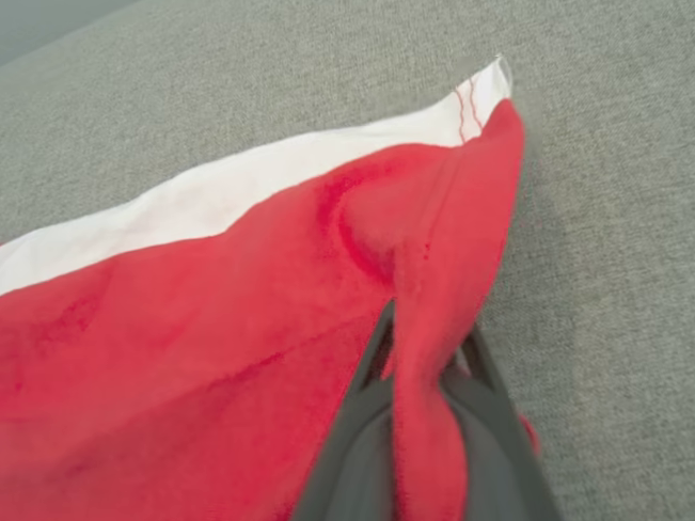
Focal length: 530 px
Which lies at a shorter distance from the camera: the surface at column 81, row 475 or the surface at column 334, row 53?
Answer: The surface at column 81, row 475.
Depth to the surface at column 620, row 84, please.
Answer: About 16.6 cm.
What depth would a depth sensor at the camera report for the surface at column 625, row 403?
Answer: About 12.6 cm.
